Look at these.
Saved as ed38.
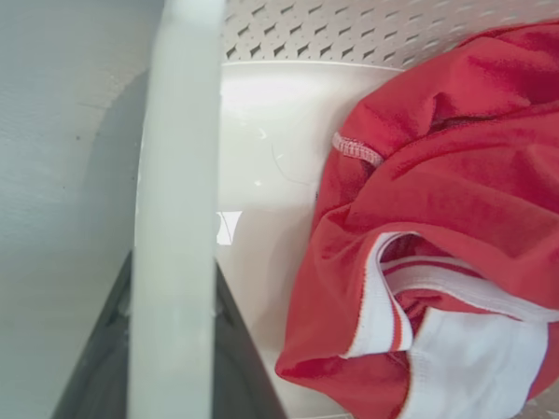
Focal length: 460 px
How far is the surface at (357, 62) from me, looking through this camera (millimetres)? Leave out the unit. 229
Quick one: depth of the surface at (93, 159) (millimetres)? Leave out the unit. 197
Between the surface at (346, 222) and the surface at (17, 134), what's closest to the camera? surface at (17, 134)
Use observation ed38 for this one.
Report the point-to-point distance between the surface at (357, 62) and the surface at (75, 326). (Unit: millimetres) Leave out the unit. 180
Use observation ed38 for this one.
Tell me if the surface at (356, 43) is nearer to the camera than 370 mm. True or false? True
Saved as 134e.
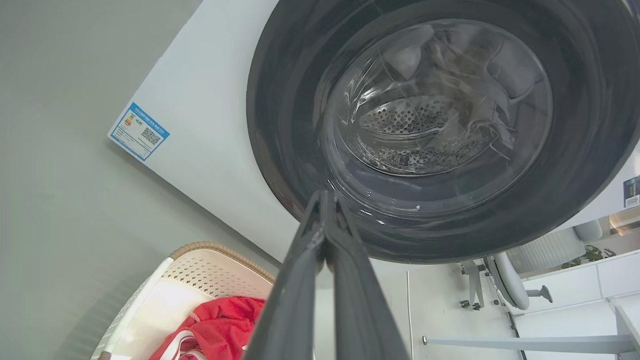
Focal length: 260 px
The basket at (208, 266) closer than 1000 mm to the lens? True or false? True
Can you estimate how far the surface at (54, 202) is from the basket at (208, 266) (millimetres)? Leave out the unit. 238
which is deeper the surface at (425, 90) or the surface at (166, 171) surface at (166, 171)
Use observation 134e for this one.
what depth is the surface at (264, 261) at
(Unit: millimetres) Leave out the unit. 596
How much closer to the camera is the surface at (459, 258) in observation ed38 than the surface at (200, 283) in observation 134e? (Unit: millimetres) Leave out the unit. 256
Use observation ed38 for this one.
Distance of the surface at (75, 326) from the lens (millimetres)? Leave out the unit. 198
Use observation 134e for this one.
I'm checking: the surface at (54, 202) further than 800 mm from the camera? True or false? False
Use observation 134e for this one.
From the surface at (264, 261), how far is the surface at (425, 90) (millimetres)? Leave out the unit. 485
